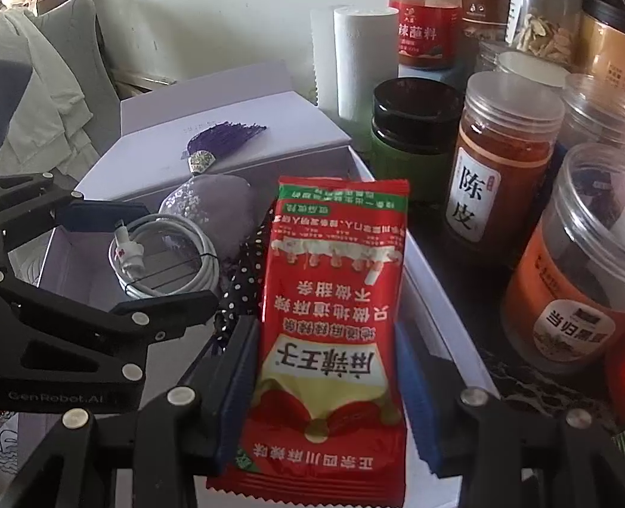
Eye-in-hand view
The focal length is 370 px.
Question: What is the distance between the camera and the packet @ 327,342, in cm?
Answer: Around 11.9 centimeters.

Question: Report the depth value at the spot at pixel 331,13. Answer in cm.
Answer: The spot at pixel 331,13 sits about 24.7 centimeters away.

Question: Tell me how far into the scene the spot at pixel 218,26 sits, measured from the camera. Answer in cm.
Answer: Close to 51.9 centimeters.

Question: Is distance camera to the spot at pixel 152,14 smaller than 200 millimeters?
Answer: no

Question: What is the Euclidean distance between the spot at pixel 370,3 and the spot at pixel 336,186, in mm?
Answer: I'd say 319 millimeters.

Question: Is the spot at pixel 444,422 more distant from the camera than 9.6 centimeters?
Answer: no

